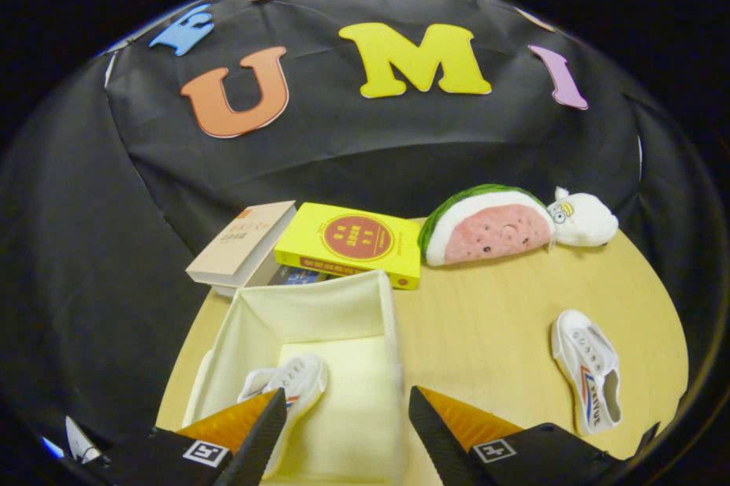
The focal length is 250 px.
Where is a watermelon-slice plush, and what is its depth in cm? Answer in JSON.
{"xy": [491, 223], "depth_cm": 39.3}
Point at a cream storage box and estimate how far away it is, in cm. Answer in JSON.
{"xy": [326, 317], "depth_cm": 32.7}
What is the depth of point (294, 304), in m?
0.31
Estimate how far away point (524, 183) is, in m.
0.60
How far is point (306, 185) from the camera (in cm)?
66.6
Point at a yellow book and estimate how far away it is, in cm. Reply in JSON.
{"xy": [340, 241], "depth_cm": 46.3}
